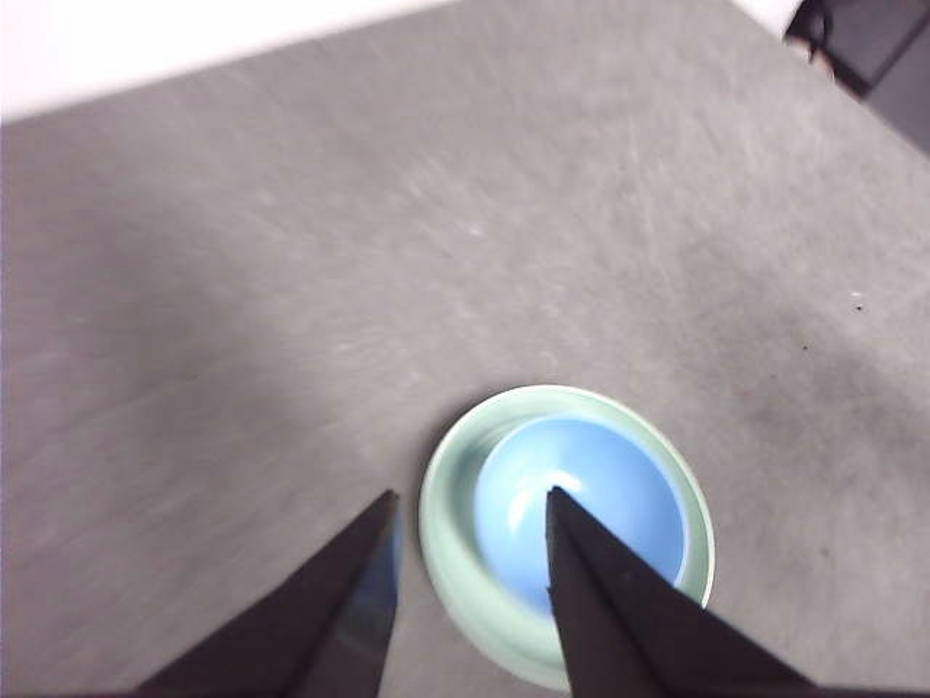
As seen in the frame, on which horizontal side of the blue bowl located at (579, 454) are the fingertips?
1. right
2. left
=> 2. left
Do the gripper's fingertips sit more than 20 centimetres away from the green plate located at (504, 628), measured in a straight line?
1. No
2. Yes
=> 2. Yes
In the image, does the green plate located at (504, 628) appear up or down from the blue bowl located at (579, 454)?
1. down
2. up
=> 1. down
